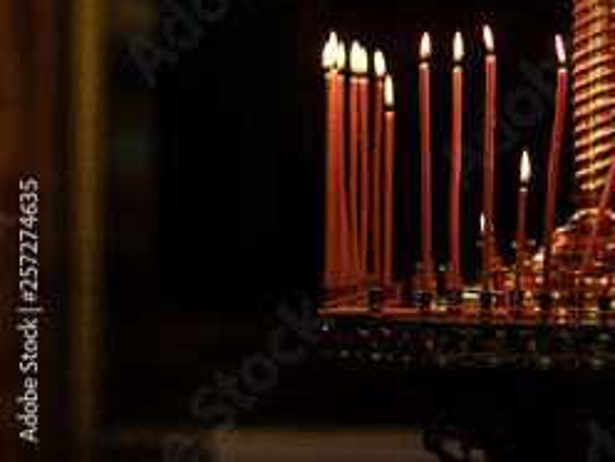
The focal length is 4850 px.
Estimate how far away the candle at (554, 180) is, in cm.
384.2
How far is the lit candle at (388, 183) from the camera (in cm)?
398.3
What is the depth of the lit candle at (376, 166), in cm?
408.4
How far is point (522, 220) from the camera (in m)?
3.90
